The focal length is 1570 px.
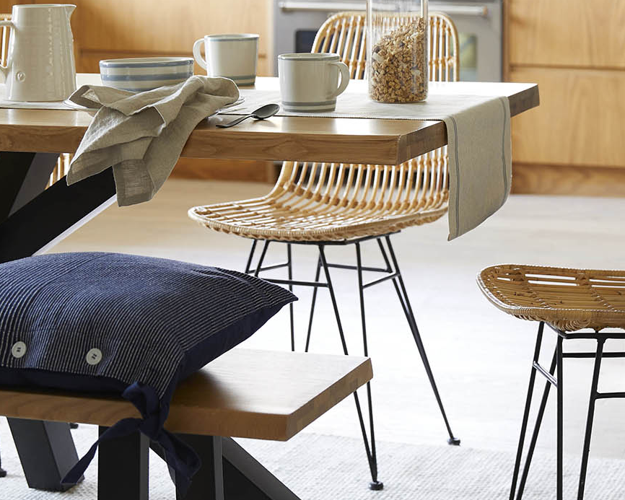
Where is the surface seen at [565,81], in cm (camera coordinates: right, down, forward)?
(96, -64, 595)

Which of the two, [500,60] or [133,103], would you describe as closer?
[133,103]

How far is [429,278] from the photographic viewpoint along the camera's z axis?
4.69m

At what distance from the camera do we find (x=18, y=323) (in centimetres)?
196

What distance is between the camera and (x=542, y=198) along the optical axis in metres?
6.04

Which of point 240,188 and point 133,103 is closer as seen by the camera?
point 133,103

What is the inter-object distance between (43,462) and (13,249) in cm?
55

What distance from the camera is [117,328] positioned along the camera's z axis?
6.31 ft

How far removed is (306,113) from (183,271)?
32 centimetres

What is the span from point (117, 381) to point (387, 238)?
1.39 metres

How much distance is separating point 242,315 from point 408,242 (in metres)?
3.23

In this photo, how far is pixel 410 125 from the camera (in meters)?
2.11

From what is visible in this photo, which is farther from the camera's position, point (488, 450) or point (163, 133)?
point (488, 450)

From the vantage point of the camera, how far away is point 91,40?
6378mm

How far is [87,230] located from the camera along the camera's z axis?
543 cm

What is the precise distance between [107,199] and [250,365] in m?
0.39

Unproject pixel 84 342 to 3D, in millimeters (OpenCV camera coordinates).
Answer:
(-280, 113, 1924)

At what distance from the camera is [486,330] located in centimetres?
411

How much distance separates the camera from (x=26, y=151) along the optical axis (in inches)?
90.0

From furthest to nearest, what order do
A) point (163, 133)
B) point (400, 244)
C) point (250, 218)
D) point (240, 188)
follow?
point (240, 188), point (400, 244), point (250, 218), point (163, 133)

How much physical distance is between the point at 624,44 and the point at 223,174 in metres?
1.72

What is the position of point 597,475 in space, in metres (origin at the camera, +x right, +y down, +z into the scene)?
(0.55, 0.43, 3.04)

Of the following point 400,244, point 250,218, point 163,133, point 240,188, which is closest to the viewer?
point 163,133
